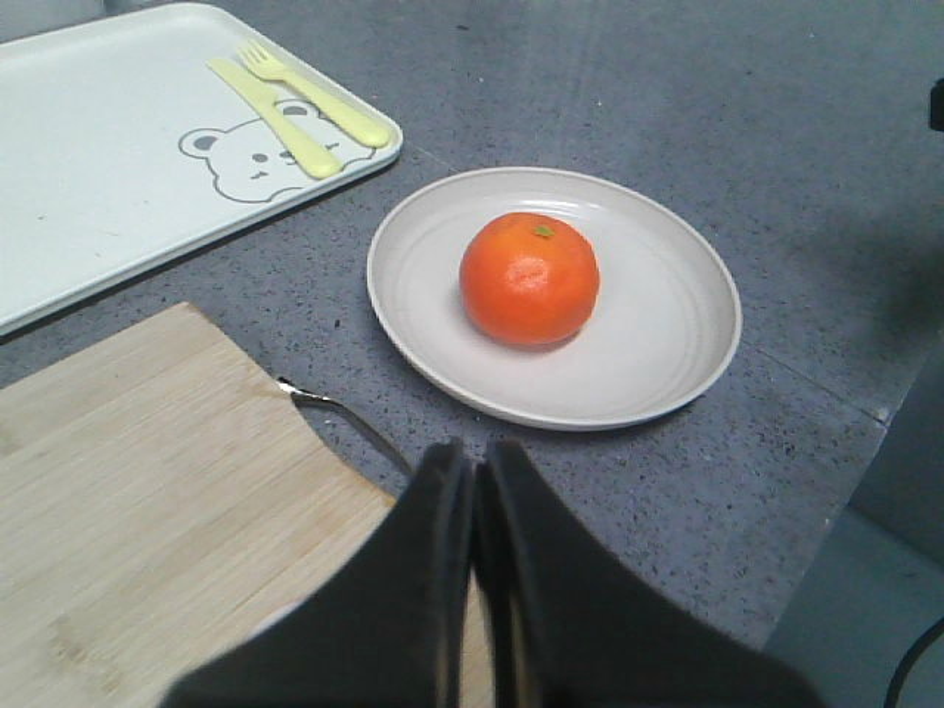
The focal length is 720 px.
Counting pixel columns from the left edge, does the plate at x=660, y=338 come after the middle column?
Options: no | yes
Answer: yes
Should a planner that only sees the left half of the picture be able to grasp the plate at x=660, y=338?
Options: no | yes
Answer: no
